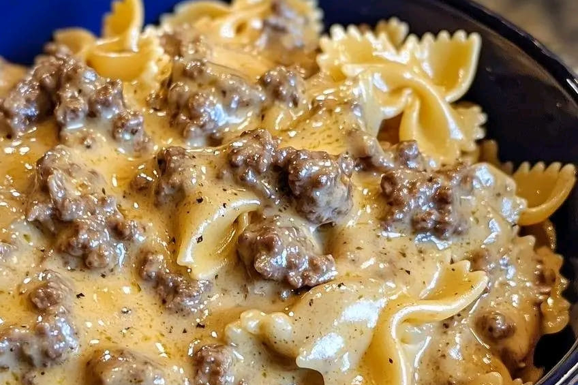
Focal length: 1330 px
- est. distance the surface at <71, 229> to the cooked beef chunk at <70, 100>: 3.4 cm
- the surface at <472, 281>–the surface at <448, 3> distance: 9.0 cm
- farther of the surface at <448, 3> and the surface at <71, 229>: the surface at <448, 3>
- the cooked beef chunk at <70, 100> range from camera: 29.8 cm
- estimated depth of the surface at <472, 281>: 28.7 cm
